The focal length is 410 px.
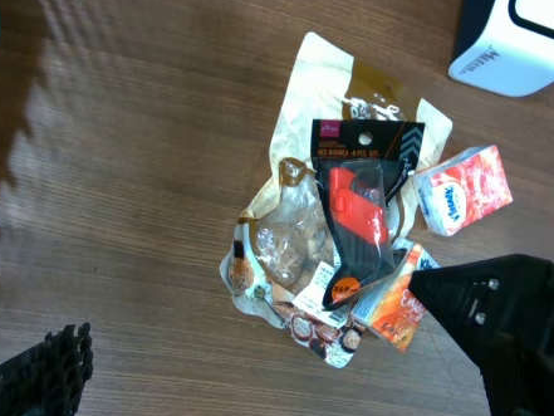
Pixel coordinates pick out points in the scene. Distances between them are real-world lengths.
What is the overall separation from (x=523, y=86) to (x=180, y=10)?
11.65 inches

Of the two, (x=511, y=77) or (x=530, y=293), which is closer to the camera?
(x=530, y=293)

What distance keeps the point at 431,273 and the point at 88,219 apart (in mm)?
241

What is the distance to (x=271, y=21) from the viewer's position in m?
0.329

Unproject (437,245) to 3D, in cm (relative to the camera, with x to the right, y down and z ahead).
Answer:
(14.0, 3.3, 35.3)

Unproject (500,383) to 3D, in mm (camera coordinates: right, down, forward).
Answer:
(49, 39, 87)

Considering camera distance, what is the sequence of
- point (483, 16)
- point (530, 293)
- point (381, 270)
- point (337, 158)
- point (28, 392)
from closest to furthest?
point (28, 392), point (530, 293), point (381, 270), point (337, 158), point (483, 16)

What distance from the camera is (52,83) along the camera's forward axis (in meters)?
0.291

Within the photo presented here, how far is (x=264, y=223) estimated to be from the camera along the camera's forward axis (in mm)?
298

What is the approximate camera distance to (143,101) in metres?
0.304

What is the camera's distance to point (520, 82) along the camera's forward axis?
0.347 metres

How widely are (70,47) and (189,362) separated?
24.5 centimetres

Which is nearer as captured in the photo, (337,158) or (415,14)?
(337,158)

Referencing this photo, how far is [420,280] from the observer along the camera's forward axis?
10.70 inches

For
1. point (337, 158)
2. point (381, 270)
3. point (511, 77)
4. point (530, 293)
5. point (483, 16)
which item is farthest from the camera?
point (511, 77)

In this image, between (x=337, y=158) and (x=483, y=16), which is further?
(x=483, y=16)

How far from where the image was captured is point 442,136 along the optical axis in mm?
355

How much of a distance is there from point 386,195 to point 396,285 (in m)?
0.066

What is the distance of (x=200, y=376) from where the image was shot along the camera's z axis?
30.3 cm

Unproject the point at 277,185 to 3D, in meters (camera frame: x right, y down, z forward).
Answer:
(0.000, -0.017, 0.311)

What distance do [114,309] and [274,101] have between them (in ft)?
0.649

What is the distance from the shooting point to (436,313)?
254 millimetres

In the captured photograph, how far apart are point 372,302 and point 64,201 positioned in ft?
0.759
